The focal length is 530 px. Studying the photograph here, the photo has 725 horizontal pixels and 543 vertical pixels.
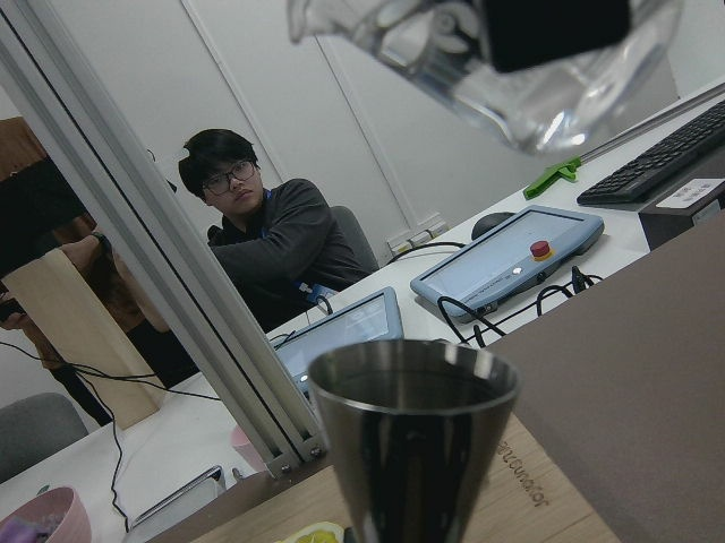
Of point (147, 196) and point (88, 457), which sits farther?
point (88, 457)

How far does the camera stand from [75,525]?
697 mm

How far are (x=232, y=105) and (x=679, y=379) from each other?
6.989 feet

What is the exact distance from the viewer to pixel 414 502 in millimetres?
167

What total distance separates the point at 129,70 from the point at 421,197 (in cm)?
134.4

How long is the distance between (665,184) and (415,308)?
47.9cm

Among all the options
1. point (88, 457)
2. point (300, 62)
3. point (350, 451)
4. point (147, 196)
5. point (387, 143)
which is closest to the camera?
point (350, 451)

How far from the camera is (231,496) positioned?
0.527 meters

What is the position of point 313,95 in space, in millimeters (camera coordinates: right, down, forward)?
(-214, -770, 2262)

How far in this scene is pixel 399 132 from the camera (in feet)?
7.780

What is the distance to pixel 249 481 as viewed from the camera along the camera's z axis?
0.533 m

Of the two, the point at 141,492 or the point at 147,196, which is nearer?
the point at 147,196

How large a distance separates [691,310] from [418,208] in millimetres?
2054

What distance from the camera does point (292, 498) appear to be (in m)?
0.459

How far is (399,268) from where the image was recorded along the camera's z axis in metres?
1.168

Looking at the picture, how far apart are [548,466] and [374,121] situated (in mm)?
2140

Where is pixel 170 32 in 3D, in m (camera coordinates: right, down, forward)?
(-0.768, -0.969, 2.098)

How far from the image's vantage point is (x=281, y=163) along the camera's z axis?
2312mm

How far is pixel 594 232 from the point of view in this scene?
0.828 metres

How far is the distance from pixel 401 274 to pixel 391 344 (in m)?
0.856

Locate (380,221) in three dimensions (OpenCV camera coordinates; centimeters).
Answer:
(7.9, -25.1, 246.5)

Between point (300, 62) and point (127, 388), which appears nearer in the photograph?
point (127, 388)

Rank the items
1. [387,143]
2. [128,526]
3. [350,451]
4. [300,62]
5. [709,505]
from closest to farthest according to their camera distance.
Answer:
1. [350,451]
2. [709,505]
3. [128,526]
4. [300,62]
5. [387,143]
